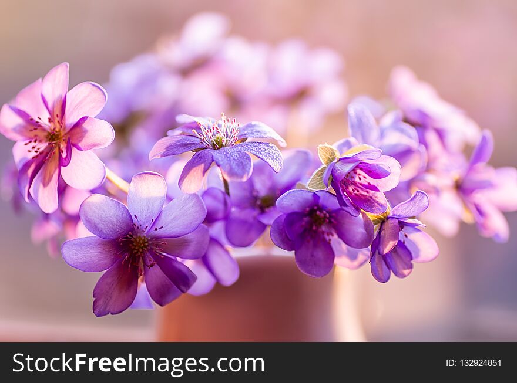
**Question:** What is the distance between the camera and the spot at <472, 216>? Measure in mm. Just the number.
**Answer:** 190

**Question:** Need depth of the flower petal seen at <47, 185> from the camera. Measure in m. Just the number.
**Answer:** 0.158

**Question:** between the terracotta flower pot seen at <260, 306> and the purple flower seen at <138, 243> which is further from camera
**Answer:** terracotta flower pot

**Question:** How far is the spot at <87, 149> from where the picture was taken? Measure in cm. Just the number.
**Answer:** 15.7

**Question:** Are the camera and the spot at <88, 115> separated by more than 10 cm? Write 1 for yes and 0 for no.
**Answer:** 1

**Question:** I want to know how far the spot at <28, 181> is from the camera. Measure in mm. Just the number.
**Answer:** 161

